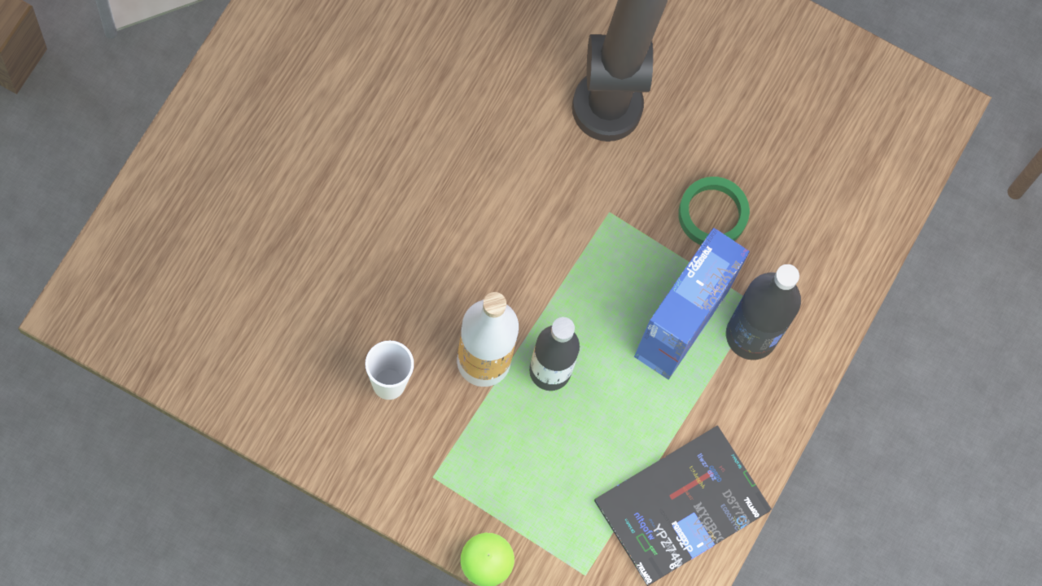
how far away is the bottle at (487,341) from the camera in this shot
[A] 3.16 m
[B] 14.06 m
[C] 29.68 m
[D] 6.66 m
A
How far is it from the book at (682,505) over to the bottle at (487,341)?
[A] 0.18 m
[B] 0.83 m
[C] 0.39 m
C
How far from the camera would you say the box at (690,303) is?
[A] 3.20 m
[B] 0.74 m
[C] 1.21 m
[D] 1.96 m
A
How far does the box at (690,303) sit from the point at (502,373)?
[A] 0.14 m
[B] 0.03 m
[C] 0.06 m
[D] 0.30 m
D
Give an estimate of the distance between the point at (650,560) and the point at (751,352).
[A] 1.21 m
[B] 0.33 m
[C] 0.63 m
B
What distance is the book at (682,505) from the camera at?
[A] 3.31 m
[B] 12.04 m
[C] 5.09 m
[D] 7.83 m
A
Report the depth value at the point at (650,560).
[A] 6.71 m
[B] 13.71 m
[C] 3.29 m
C
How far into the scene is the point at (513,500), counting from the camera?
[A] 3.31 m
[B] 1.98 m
A
